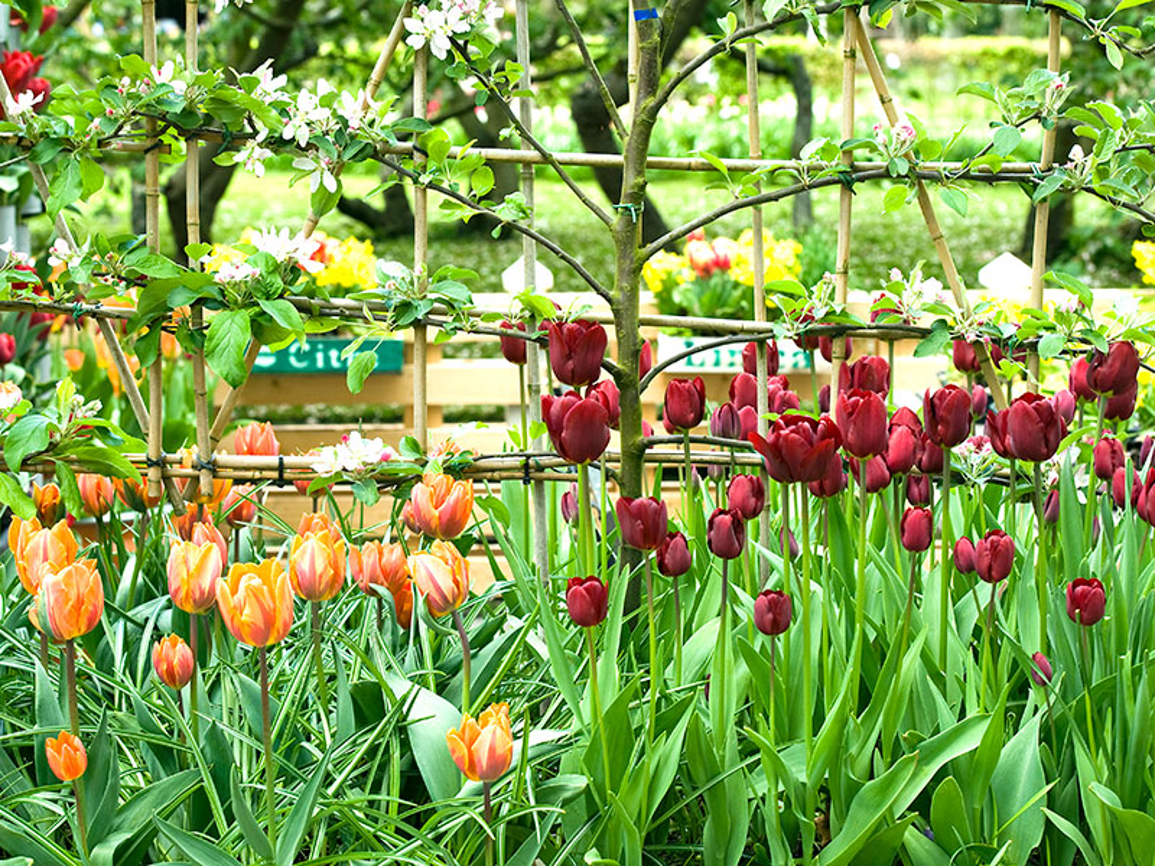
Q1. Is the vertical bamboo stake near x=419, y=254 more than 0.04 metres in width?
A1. no

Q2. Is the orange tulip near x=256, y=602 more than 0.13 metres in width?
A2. no

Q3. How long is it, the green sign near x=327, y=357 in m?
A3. 0.24 metres

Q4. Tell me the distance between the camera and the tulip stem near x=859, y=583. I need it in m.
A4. 1.57 metres

